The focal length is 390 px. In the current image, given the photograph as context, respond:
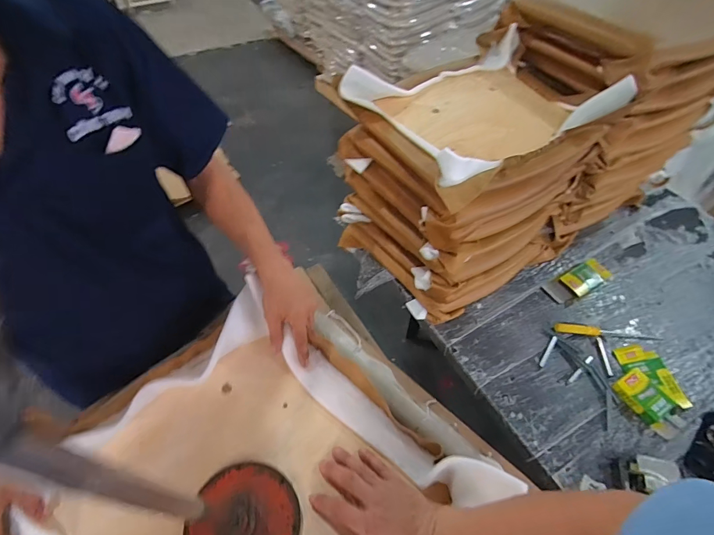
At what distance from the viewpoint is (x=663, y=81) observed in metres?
0.840

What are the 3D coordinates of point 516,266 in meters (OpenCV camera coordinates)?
(0.462, -0.004, 1.134)

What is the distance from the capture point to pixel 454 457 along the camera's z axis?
52.4 cm

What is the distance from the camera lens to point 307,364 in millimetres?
636

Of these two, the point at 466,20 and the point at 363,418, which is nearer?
the point at 363,418

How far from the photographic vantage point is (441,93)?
95.5 cm

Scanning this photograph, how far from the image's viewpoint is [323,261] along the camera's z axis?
2.151m

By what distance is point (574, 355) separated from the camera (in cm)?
101.3

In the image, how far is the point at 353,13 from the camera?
7.740ft

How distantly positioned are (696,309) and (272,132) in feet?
7.600

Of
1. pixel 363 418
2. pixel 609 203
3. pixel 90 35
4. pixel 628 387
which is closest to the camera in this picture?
pixel 90 35

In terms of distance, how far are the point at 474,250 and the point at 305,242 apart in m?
1.337

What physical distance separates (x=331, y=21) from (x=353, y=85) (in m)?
1.940

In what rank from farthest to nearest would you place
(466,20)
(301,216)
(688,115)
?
(466,20), (301,216), (688,115)

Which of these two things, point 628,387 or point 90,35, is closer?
point 90,35

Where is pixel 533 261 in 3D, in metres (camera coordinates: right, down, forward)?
(0.527, -0.018, 1.171)

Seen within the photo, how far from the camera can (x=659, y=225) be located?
1.253 metres

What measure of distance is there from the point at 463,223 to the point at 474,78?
15.83 inches

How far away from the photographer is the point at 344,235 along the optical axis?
128.0 cm

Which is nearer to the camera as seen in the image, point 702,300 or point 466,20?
point 702,300

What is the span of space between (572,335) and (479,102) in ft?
2.127

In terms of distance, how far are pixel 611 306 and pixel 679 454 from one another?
378 millimetres

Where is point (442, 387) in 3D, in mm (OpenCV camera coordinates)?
(387, 543, 1781)
